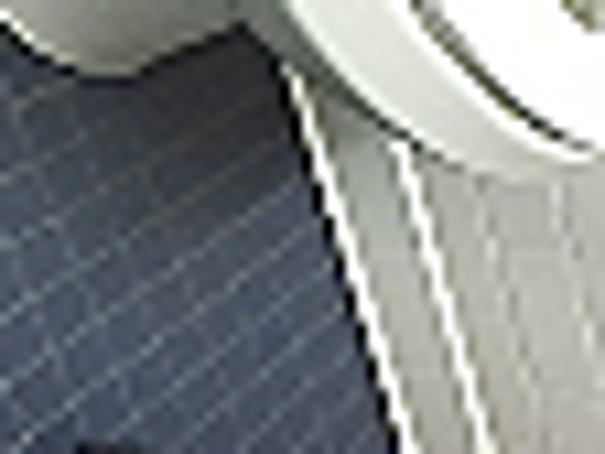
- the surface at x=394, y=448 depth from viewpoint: 118.0 centimeters
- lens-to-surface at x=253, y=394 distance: 100.7 centimeters
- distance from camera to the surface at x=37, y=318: 81.4 centimeters
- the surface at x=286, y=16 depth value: 47.8 centimeters
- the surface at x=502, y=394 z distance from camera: 104.6 centimeters
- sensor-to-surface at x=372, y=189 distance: 102.3 centimeters
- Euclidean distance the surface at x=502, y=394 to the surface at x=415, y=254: 16.9 centimeters
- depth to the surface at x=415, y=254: 102.8 centimeters
